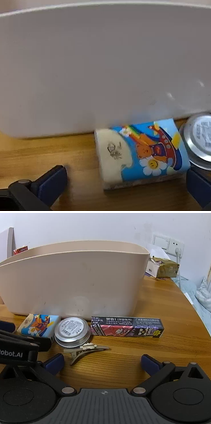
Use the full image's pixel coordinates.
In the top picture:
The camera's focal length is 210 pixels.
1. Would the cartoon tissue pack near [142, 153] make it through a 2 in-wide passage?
Nope.
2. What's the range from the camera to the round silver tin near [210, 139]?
16.5 cm.
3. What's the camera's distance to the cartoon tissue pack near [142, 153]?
15.0 cm.
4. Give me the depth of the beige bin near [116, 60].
11.4 cm.
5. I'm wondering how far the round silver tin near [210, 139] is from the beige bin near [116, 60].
10.2 cm.
